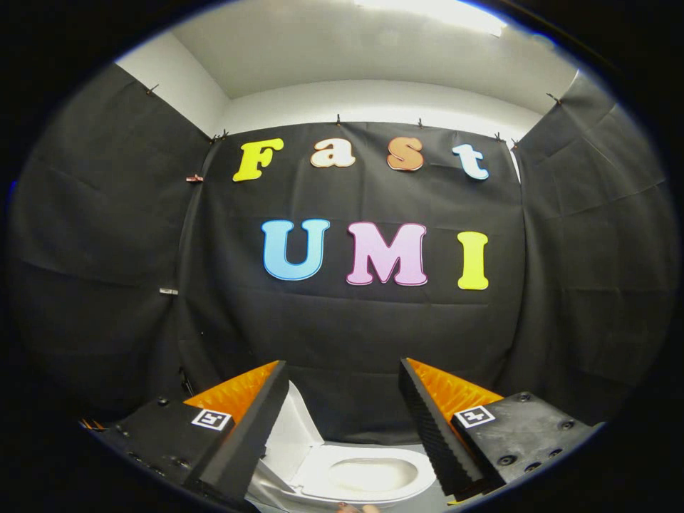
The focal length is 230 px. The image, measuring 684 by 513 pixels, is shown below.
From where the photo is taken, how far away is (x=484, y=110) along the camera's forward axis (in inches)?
49.75

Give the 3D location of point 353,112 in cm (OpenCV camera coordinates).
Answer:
(7.2, -109.5, 123.3)

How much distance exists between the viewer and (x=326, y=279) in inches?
38.12

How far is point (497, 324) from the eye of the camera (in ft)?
2.852

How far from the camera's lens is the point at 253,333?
94.4 cm

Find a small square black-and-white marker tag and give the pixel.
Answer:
[474,416]

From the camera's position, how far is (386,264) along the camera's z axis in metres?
0.964

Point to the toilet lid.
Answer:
[293,427]

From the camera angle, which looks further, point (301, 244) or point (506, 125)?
point (506, 125)

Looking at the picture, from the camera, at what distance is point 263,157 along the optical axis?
1147 mm

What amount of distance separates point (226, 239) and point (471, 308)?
1215 mm

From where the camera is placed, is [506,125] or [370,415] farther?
[506,125]

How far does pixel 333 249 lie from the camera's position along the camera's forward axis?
0.997 m

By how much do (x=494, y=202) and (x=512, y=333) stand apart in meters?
0.804

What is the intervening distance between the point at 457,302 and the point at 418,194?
23.99 inches

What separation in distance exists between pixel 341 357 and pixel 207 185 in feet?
4.162

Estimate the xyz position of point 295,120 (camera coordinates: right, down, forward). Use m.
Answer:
(-0.312, -1.028, 1.235)

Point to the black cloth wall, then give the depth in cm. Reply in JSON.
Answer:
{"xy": [340, 335], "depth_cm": 91.7}

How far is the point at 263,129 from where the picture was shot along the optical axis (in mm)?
1212
